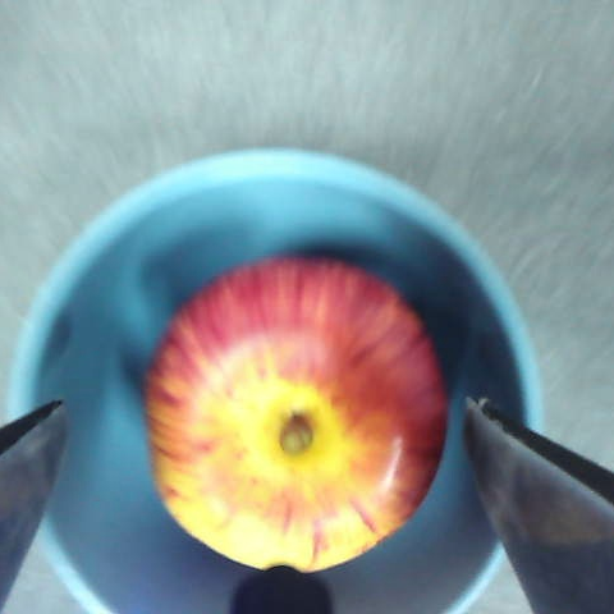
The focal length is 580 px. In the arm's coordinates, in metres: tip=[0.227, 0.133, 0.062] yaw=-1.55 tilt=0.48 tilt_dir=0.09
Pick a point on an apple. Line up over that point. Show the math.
Apple: pixel (296, 412)
Spot straight below the gripper: (273, 416)
Offset right in the image ≈ 0.005 m
Offset up in the image ≈ 0.002 m
Image right, in the arm's axes = (cos(yaw), sin(yaw)) = (cos(-1.55), sin(-1.55)) = (0.021, -1.000)
Image up, in the arm's axes = (-sin(yaw), cos(yaw)) = (1.000, 0.021)
Move = offset right · image right + offset up · image up = 0.005 · (0.021, -1.000) + 0.002 · (1.000, 0.021) = (0.002, -0.005) m
Target = tip + move = (0.227, 0.133) + (0.002, -0.005) = (0.229, 0.128) m
Length of the move = √(0.002² + (-0.005)²) = 0.005 m
Lined up already (within 0.02 m)? 0.005 < 0.02, so yes
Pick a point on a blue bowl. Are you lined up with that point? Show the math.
Blue bowl: pixel (97, 269)
Spot straight below the gripper: (273, 416)
Offset right in the image ≈ -0.043 m
Offset up in the image ≈ 0.035 m
Image right, in the arm's axes = (cos(yaw), sin(yaw)) = (cos(-1.55), sin(-1.55)) = (0.021, -1.000)
Image up, in the arm's axes = (-sin(yaw), cos(yaw)) = (1.000, 0.021)
Move = offset right · image right + offset up · image up = -0.043 · (0.021, -1.000) + 0.035 · (1.000, 0.021) = (0.034, 0.044) m
Target = tip + move = (0.227, 0.133) + (0.034, 0.044) = (0.261, 0.177) m
Length of the move = √(0.034² + 0.044²) = 0.056 m
Lined up (within 0.02 m)? 0.056 ≥ 0.02, so no
